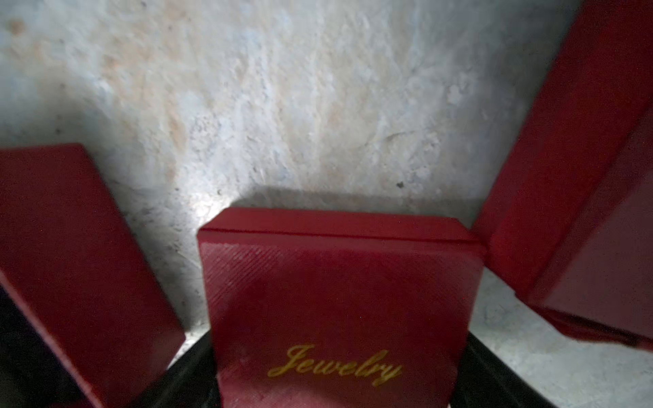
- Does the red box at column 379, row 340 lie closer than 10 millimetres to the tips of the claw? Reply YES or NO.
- NO
